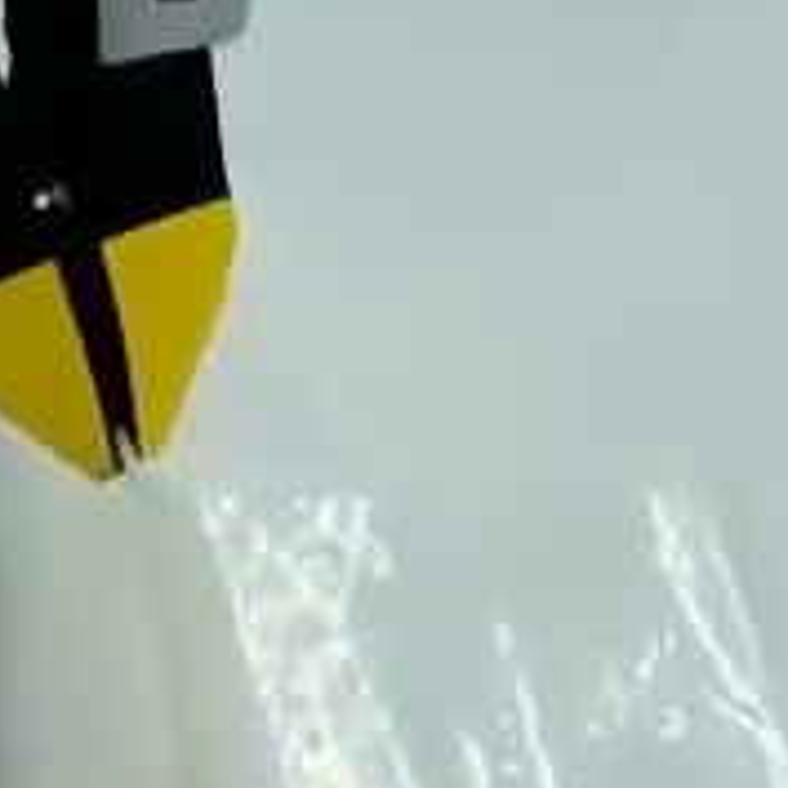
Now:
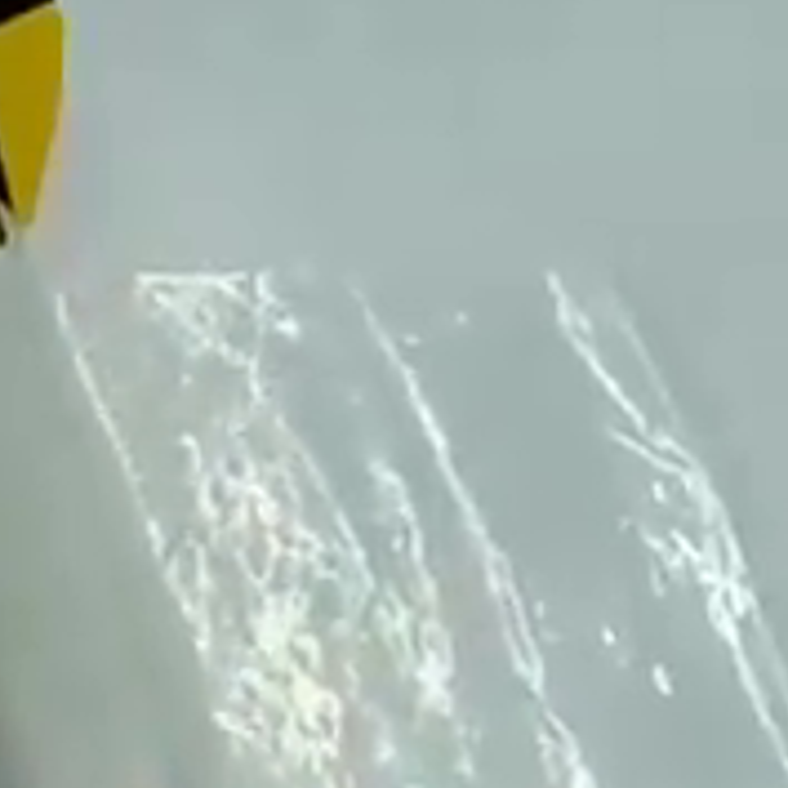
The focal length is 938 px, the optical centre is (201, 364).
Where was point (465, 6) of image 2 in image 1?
[562, 125]
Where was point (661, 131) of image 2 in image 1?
[743, 273]
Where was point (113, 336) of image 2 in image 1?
[190, 474]
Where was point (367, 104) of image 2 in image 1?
[461, 231]
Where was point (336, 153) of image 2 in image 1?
[427, 284]
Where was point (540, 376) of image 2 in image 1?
[608, 541]
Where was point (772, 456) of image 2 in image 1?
out of view
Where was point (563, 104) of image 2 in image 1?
[651, 240]
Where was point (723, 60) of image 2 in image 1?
out of view
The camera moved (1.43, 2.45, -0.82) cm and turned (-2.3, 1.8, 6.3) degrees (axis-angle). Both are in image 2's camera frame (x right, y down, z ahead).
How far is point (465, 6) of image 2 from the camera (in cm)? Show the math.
Match in image 1: (562, 125)
Lens distortion: too large to triangulate
Depth ≈ 39.0 cm
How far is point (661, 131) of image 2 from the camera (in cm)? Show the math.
Match in image 1: (743, 273)
Lens distortion: too large to triangulate
Depth ≈ 37.9 cm
